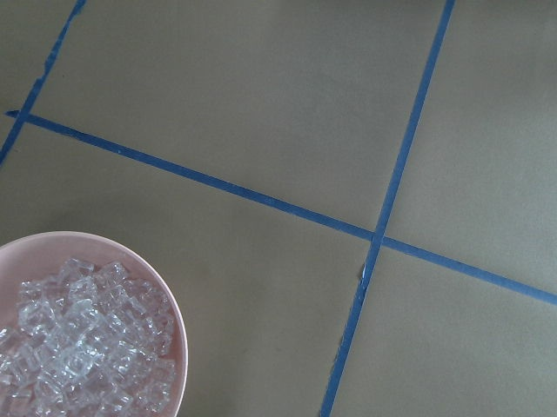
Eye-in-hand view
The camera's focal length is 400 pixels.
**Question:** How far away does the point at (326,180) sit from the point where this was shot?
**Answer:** Approximately 43.6 centimetres.

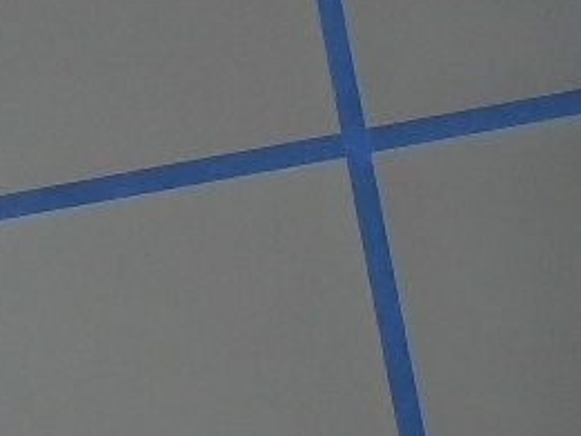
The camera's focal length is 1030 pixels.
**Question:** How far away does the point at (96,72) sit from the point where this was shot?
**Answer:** Approximately 42.4 centimetres.

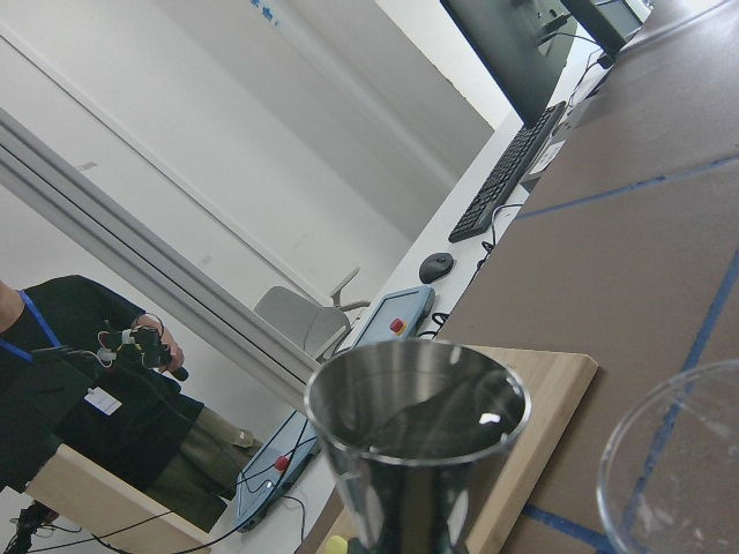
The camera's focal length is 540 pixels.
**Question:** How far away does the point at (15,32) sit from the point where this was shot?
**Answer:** Approximately 231.9 centimetres.

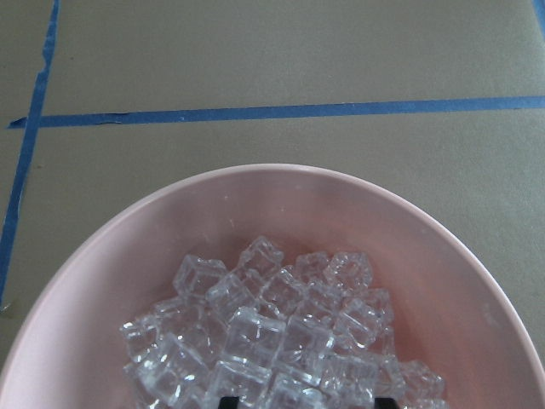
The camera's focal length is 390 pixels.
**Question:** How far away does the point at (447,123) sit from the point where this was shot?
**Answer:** Approximately 29.1 centimetres.

